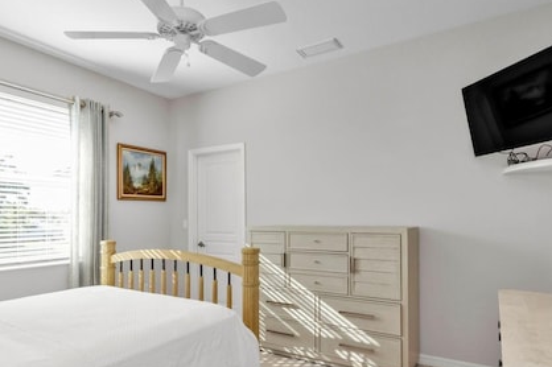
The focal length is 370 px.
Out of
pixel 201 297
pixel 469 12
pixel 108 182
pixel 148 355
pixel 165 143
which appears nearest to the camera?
pixel 148 355

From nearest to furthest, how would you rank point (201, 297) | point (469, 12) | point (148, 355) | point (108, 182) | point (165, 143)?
point (148, 355), point (201, 297), point (469, 12), point (108, 182), point (165, 143)

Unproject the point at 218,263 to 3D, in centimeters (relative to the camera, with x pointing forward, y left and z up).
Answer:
(256, 42, -57)

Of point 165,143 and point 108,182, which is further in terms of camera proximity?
point 165,143

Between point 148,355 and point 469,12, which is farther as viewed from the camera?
point 469,12

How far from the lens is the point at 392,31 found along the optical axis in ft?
10.6

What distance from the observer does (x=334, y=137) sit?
11.9 ft

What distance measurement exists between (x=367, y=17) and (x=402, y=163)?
3.89 feet

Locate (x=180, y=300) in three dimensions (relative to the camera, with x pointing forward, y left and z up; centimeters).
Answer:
(227, 62, -76)

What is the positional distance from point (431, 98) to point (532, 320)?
2.17 m

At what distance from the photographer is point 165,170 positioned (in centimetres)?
456

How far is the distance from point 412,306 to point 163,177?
312 centimetres

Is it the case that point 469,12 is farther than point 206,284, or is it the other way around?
point 206,284

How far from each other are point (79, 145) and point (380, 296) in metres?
3.05

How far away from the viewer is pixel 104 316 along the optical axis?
6.15 feet

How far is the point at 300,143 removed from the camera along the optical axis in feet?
12.5

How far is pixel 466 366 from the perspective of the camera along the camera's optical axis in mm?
2946

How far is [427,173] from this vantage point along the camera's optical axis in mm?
3215

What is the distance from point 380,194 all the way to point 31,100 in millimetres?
3213

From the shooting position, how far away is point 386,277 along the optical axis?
113 inches

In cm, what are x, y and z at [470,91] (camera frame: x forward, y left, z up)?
(284, -137, 63)

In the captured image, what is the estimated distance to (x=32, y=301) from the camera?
216cm

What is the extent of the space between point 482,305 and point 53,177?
12.6ft
